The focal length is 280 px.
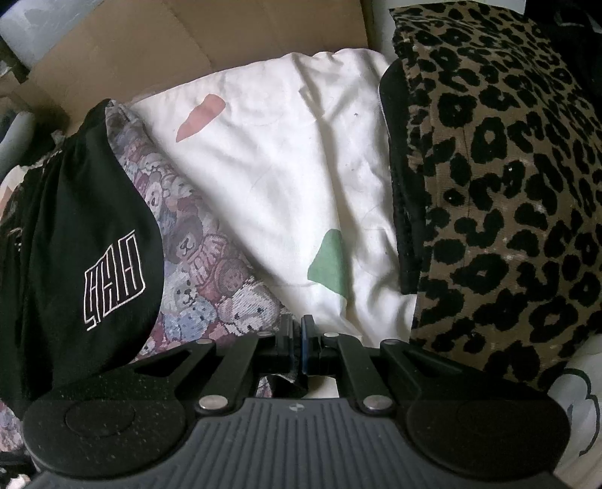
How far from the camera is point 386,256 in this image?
17.5 centimetres

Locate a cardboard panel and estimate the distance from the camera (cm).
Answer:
(188,41), 29.3 cm

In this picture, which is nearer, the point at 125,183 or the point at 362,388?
the point at 362,388

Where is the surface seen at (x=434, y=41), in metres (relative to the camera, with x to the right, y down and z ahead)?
(0.099, -0.156, 0.142)

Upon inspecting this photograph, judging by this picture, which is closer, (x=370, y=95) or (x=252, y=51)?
(x=370, y=95)

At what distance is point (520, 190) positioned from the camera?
0.367ft

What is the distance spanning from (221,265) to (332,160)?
0.117m

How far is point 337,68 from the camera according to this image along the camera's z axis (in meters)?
0.249

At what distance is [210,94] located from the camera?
304 mm

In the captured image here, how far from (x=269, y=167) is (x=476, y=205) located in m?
0.166

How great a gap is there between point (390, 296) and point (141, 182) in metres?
0.265

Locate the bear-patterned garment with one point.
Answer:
(211, 271)

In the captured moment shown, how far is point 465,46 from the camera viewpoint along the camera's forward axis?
0.442 feet

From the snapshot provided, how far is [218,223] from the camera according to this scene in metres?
0.213

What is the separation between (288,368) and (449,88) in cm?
16.8

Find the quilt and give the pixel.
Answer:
(286, 169)

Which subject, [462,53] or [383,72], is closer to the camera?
[462,53]

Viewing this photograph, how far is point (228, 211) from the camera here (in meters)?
0.224

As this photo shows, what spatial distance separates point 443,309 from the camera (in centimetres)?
13.3

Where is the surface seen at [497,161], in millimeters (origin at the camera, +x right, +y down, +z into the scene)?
(106, -50, 115)
